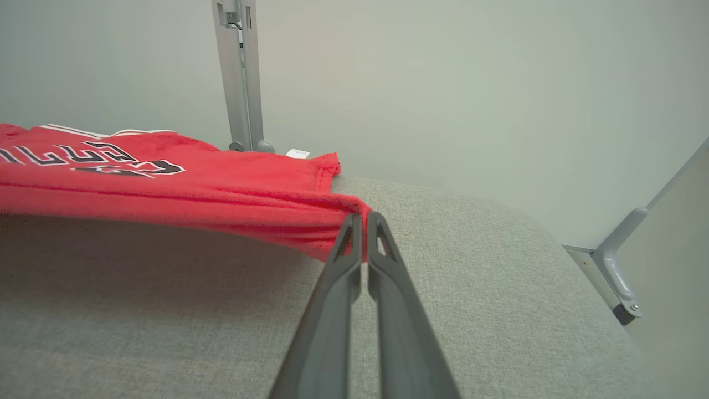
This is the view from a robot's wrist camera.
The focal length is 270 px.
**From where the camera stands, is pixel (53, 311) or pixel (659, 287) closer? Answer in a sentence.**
Pixel (53, 311) is nearer.

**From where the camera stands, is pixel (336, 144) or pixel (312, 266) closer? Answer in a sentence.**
Pixel (312, 266) is nearer.

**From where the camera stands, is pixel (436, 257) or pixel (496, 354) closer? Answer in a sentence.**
Pixel (496, 354) is nearer.

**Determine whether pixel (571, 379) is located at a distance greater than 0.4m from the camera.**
no

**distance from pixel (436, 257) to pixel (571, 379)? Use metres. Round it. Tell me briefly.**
Close to 0.12m.

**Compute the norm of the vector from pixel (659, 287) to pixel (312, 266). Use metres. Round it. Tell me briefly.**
approx 0.96m

